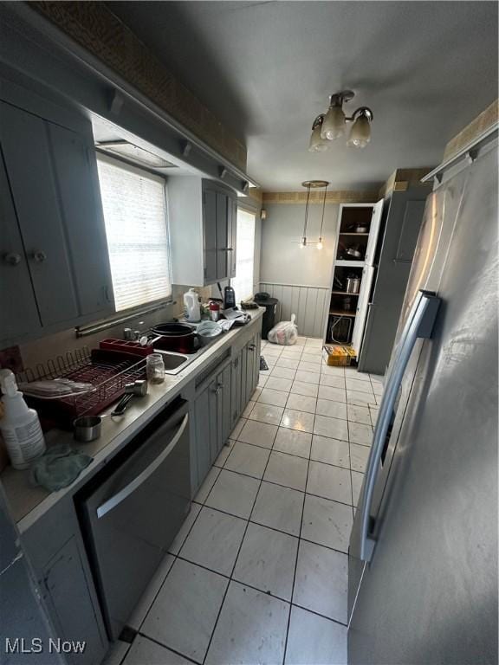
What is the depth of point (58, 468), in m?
0.781
